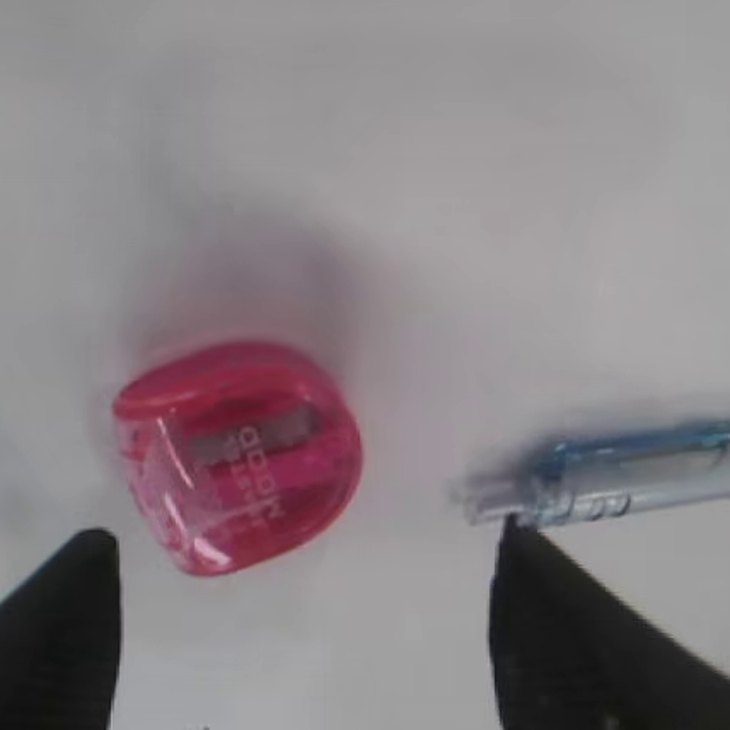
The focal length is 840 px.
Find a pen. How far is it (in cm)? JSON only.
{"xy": [648, 473], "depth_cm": 16.3}
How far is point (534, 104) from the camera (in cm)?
14.4
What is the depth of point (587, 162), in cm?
14.8
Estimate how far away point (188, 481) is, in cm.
14.0
